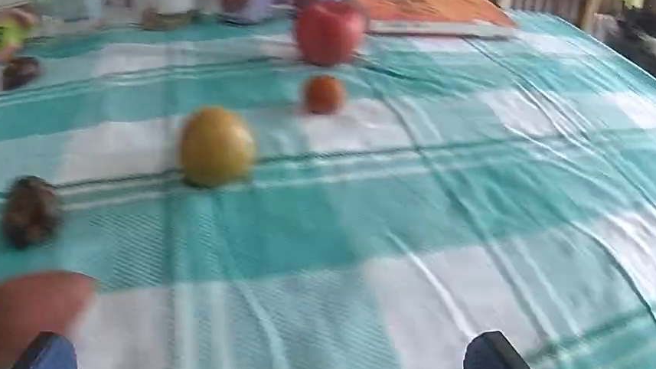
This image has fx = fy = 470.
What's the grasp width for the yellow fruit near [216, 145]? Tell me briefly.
Best guess: 1.8 inches.
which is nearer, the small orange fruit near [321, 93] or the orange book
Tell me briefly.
That's the small orange fruit.
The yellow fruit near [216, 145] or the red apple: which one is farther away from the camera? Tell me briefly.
That would be the red apple.
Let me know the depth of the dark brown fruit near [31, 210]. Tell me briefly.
Somewhere near 9.5 inches.
